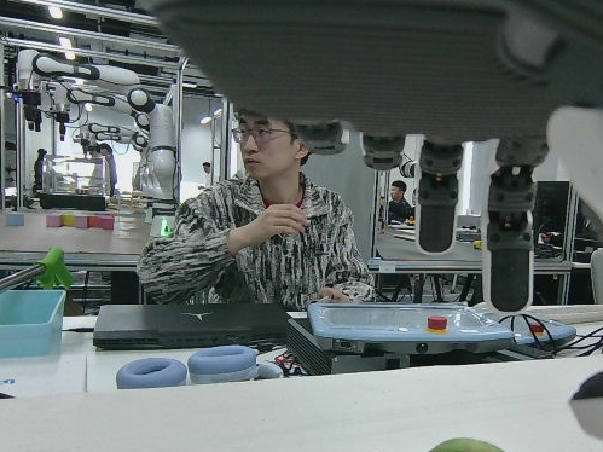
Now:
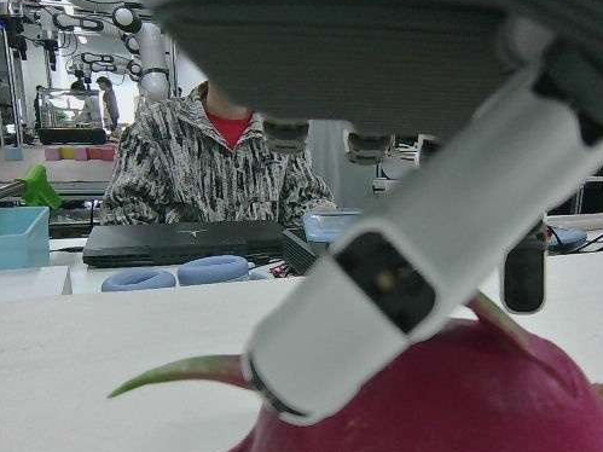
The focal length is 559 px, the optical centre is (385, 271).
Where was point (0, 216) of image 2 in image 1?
[19, 299]
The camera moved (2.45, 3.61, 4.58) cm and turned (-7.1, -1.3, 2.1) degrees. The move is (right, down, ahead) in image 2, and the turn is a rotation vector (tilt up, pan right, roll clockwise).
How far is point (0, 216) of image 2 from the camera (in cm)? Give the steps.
Same point in image 1: (19, 299)
Lens distortion: small
Without the rotation = (19, 299) rotated by (7.1, 1.3, -2.1) degrees = (37, 243)
Parallax in x = 37 - 0 = 37 px
Pixels from centre = 37 - 385 = -348 px
Depth = (focal length * move right - pixels from centre * move ahead) / parallax = (559 * 2.45 - (-348) * 4.58) / 37 = (1369.55 - (-1593.84)) / 37 = 2963.39 / 37 = 80.1 cm
